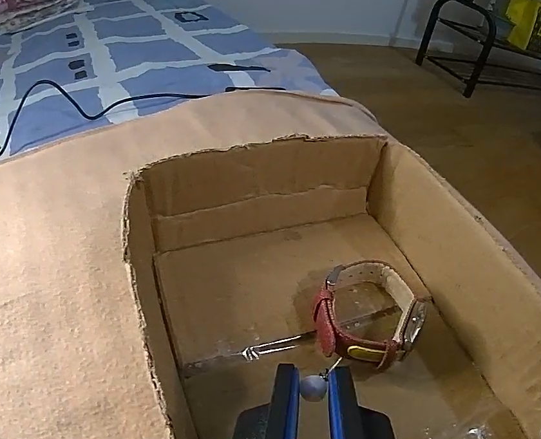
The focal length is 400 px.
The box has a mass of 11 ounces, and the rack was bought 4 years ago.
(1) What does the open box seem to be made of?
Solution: It seems to be made of brown cardboard.
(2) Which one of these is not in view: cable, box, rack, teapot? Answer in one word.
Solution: Teapot
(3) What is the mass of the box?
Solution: The box has a mass of 11 ounces.
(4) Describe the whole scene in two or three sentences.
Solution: An open box with rough-cut edges rests on a peach-coloured cloth, with a strapped, watch-like item inside it and a small round bead between the gripper's blue-edged fingers. Behind it are a blue and white patterned fabric with a black cable lying across it, a wooden-looking floor and a dark rack.
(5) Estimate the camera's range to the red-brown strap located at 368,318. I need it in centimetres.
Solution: 21.0 cm
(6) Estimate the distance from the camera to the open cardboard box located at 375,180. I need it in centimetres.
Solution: 26.5 cm
